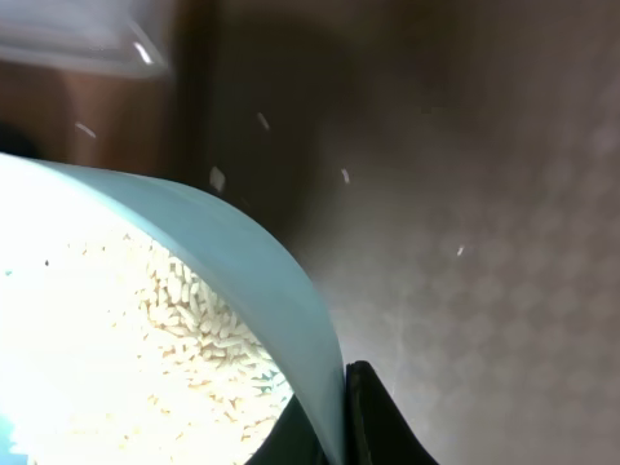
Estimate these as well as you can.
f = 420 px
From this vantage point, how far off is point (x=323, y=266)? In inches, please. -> I'd estimate 7.2 in.
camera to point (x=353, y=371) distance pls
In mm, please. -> Estimated at 84 mm.
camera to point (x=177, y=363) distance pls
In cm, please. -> About 11.0 cm.
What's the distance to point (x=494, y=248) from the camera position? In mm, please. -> I'd say 178 mm.
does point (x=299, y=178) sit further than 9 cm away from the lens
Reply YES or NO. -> YES
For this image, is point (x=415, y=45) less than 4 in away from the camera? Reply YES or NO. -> NO
